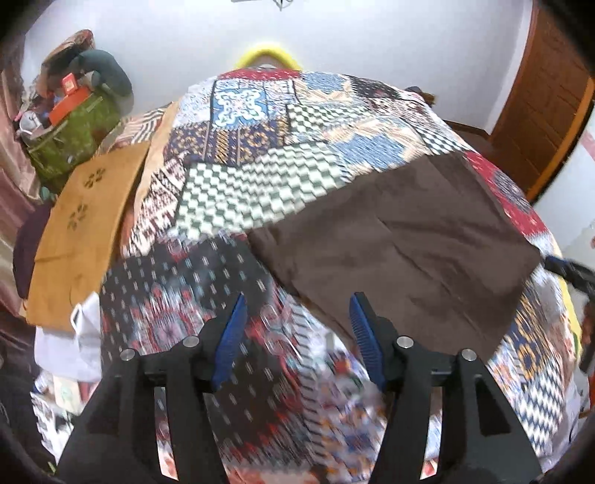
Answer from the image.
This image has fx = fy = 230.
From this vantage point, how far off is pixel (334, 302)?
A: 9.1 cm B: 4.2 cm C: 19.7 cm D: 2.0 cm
C
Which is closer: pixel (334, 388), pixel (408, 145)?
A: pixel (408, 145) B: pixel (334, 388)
B
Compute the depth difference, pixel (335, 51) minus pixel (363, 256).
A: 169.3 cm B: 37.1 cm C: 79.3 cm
C
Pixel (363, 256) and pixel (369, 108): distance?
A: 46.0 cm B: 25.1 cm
A
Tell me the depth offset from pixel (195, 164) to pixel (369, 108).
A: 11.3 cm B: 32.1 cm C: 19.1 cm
A
